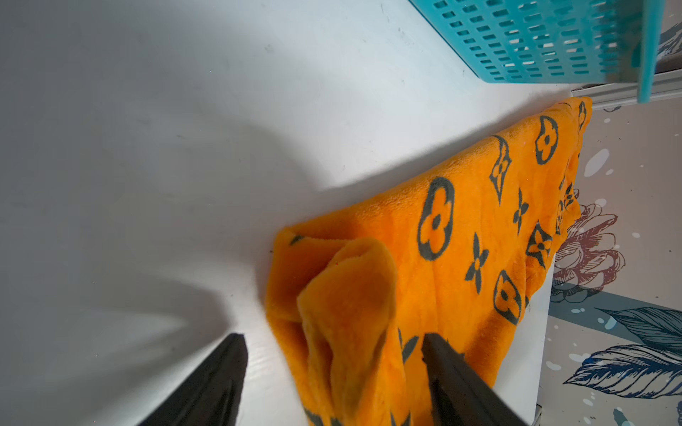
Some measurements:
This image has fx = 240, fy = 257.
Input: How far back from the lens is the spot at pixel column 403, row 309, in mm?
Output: 145 millimetres
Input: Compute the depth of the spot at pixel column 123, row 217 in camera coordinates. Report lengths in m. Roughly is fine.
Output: 0.08 metres
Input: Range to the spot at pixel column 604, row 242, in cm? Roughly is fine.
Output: 55 centimetres
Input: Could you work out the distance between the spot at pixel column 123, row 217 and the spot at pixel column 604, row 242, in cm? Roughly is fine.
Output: 84 centimetres
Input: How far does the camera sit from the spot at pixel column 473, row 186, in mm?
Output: 191 millimetres
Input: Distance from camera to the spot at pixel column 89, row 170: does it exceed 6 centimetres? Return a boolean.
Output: True
